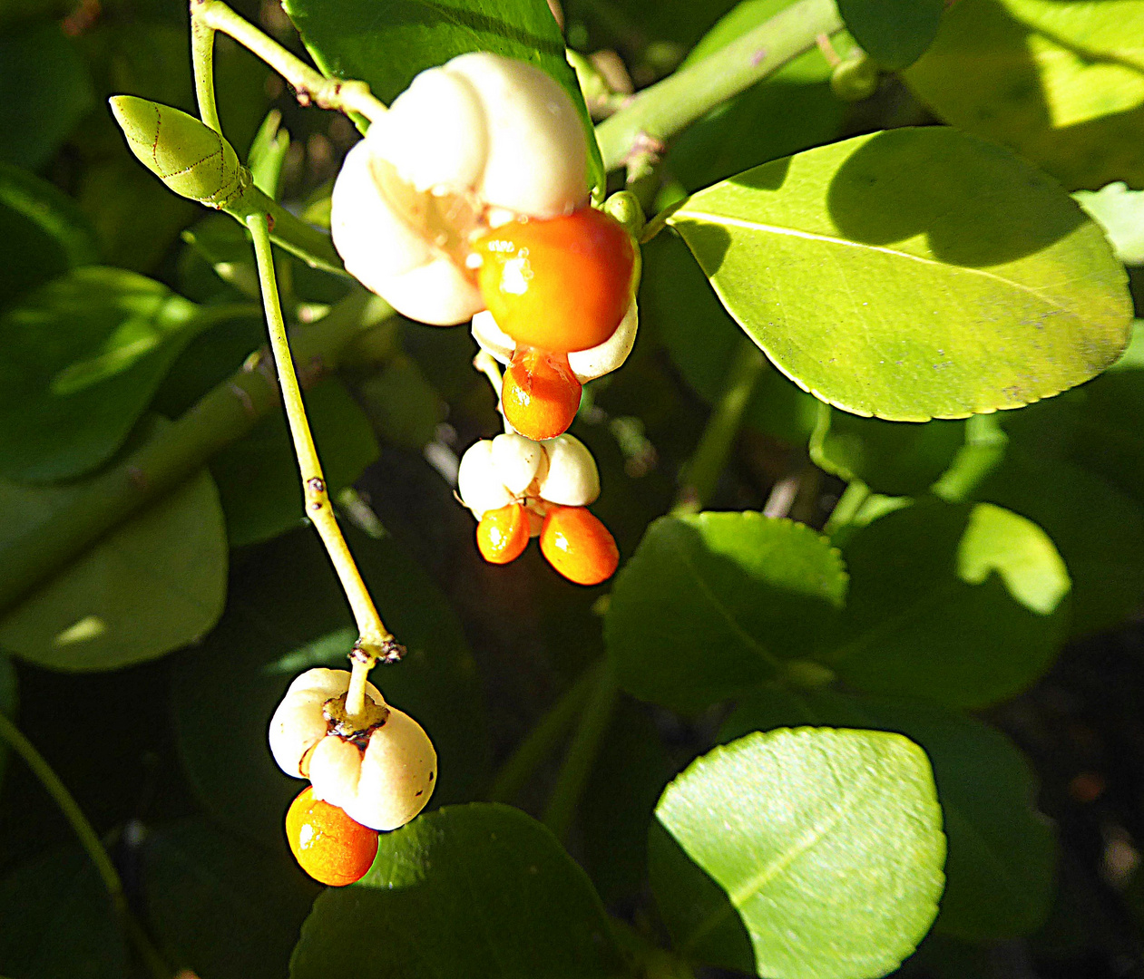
[request] what depth is the pointed leaf at pixel (x=914, y=275) at
1) 0.147 m
2) 0.084 m
[reply] 2) 0.084 m
[request] Which has more distance from the camera: the surface at (x=1118, y=93) or the green stem at pixel (x=315, y=475)?
1) the green stem at pixel (x=315, y=475)
2) the surface at (x=1118, y=93)
[reply] 2) the surface at (x=1118, y=93)
[request] Not the pixel distance, the real one: how far is the green stem at pixel (x=315, y=475) from the dried capsule husk at pixel (x=454, y=179)? Give it in meters.
[reply] 0.016 m
[request] What's the camera's distance to the dried capsule husk at pixel (x=454, y=179)?
1) 0.088 m
2) 0.063 m
[reply] 2) 0.063 m
[request] Estimate the distance that separates the surface at (x=376, y=39) and the pointed leaf at pixel (x=914, y=275).
1) 0.016 m
2) 0.033 m
3) 0.007 m
4) 0.003 m
[reply] 2) 0.033 m
[request] Does the surface at (x=376, y=39) sit beyond the 0.048 m mark from the camera?
1) Yes
2) No
[reply] 1) Yes
